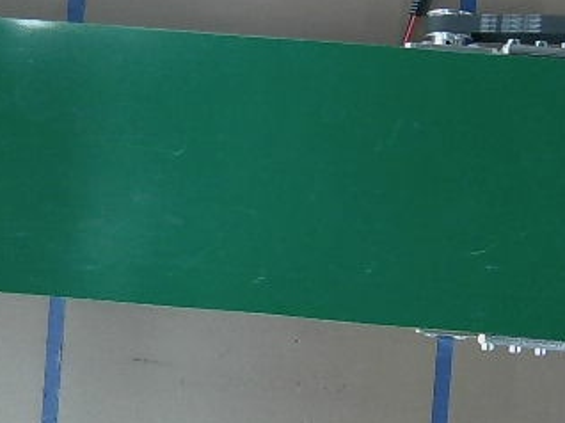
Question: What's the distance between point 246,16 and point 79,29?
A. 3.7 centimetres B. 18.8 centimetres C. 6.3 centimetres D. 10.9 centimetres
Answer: D

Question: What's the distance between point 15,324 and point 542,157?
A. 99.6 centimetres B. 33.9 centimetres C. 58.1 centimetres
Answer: B

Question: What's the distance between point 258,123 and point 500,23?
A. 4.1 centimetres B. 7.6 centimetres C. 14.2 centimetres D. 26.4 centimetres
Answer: C

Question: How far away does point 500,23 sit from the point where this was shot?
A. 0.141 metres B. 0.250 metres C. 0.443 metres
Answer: C

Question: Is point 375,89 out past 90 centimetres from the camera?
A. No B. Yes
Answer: A

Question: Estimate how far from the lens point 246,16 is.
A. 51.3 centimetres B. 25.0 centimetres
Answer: A

